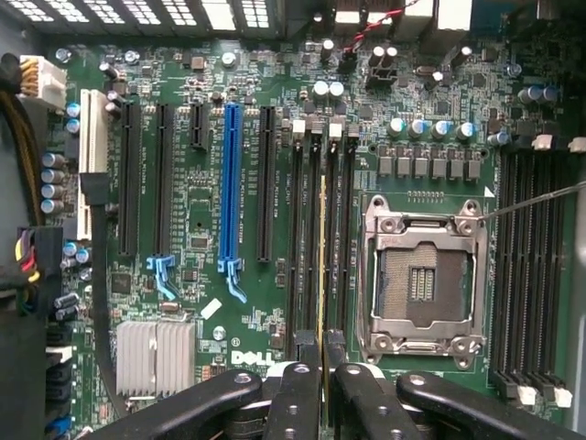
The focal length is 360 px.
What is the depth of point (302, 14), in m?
0.204
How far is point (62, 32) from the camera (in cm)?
21.3
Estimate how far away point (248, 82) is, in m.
0.215
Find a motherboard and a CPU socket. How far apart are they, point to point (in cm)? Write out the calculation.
Motherboard: pixel (304, 185), depth ≈ 21.4 cm
CPU socket: pixel (422, 268), depth ≈ 21.4 cm
Offset across the image ≈ 8.6 cm
Depth offset = 21.4 − 21.4 = 0.0 cm
Straight-line distance = √(offset across the image² + depth offset²) = √(8.6² + 0.0²) = 8.6 cm
